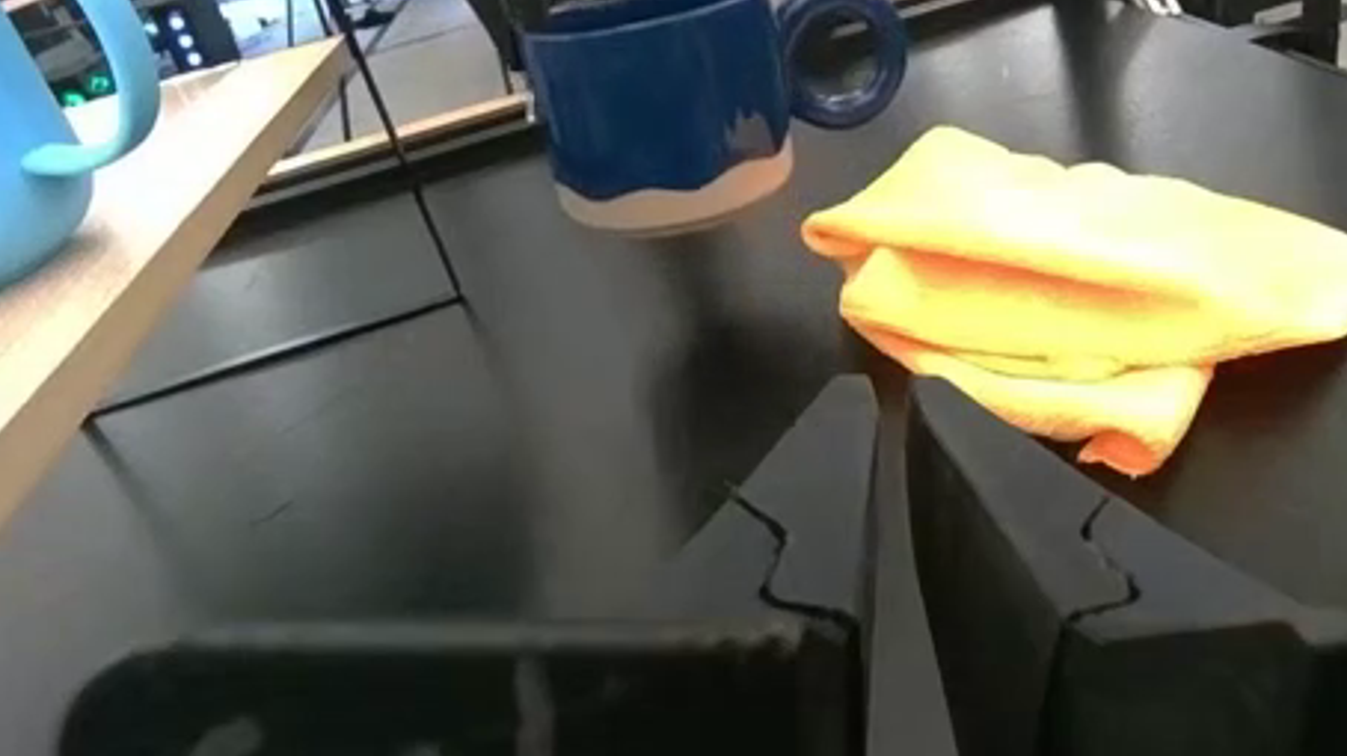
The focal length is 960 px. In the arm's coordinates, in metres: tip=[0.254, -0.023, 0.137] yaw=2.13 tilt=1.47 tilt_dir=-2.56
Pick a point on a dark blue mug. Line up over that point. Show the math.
Dark blue mug: pixel (672, 84)
Where the gripper would land: below the picture
Error right in the picture ≈ -0.065 m
Error up in the picture ≈ 0.259 m
Picture right, in the arm's axes = (cos(yaw), sin(yaw)) = (cos(2.13), sin(2.13)) = (-0.531, 0.848)
Picture up, in the arm's axes = (-sin(yaw), cos(yaw)) = (-0.848, -0.531)
Move = error right · picture right + error up · picture up = -0.065 · (-0.531, 0.848) + 0.259 · (-0.848, -0.531) = (-0.185, -0.193) m
New position = tip + move = (0.254, -0.023) + (-0.185, -0.193) = (0.069, -0.216) m
Length of the move = √((-0.185)² + (-0.193)²) = 0.267 m
Lined up to begin with (within 0.02 m)? 0.267 ≥ 0.02, so no
